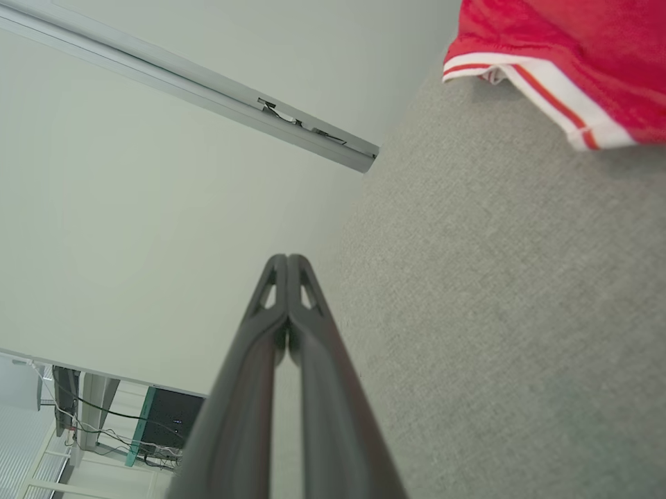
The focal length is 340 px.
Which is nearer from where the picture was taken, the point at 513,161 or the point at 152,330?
the point at 513,161

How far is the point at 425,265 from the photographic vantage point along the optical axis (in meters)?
0.245

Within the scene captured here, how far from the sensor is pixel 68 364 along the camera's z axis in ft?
3.379

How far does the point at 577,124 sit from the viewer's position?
0.151 m

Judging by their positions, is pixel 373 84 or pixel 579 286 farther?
pixel 373 84

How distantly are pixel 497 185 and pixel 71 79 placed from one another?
71.9 centimetres

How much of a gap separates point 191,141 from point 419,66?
445mm

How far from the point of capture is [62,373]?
3.166 ft

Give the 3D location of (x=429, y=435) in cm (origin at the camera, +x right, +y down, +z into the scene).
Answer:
(5.4, 10.4, 19.6)

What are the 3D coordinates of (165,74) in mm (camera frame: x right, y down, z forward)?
(-301, -317, 575)

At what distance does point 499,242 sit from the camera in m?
0.197

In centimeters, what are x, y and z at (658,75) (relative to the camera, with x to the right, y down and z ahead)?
(11.3, -6.1, 12.5)

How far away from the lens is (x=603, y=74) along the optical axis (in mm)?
138

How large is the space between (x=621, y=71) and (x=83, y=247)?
968 millimetres

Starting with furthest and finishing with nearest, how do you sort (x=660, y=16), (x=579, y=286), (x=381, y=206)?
(x=381, y=206), (x=579, y=286), (x=660, y=16)

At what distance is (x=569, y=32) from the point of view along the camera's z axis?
14.9 cm

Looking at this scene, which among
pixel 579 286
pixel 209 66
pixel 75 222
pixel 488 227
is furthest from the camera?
pixel 75 222

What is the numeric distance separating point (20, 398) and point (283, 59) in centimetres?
131.7

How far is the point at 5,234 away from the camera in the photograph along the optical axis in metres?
0.724

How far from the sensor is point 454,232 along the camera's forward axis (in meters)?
0.229

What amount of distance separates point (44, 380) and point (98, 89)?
0.939 metres

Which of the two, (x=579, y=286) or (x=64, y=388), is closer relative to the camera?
(x=579, y=286)

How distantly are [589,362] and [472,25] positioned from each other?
19.8 centimetres
